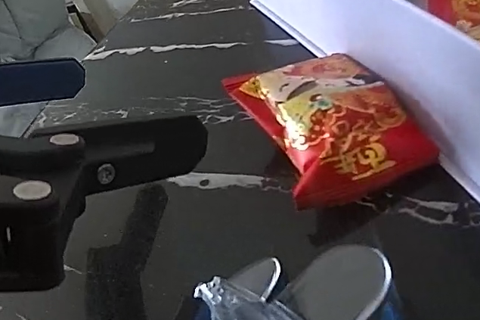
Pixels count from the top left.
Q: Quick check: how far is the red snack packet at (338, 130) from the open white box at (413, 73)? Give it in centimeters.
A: Around 3.2 centimeters.
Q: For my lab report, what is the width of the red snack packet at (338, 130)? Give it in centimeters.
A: Around 4.5 centimeters.
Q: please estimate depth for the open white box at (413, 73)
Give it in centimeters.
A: Around 14.9 centimeters.
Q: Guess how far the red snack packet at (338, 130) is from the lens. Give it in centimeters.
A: Around 15.2 centimeters.
